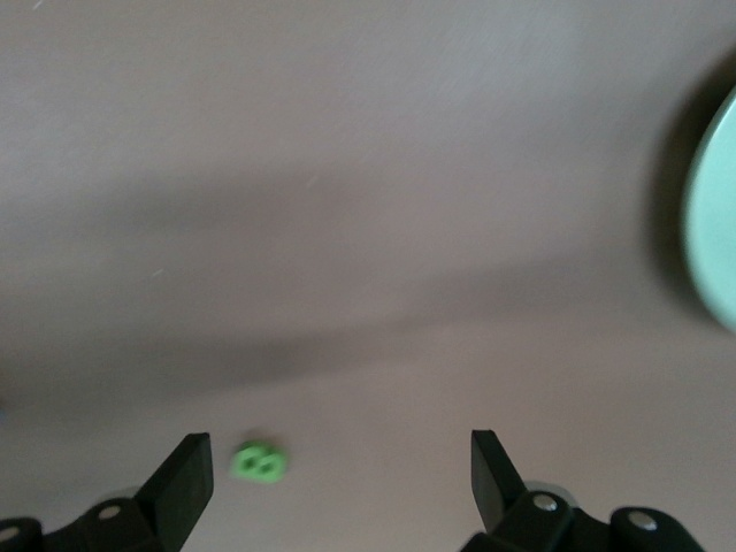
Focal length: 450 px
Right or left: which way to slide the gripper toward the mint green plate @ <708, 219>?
The mint green plate @ <708, 219>? right.
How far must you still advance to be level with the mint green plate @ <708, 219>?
Roughly 111 millimetres.
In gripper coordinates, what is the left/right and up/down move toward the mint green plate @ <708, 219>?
The gripper should go 217 millimetres right and 83 millimetres up.
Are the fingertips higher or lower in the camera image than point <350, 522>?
In the camera image, the fingertips appear higher than point <350, 522>.
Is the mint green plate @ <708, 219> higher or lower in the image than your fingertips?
The mint green plate @ <708, 219> is higher in the image.
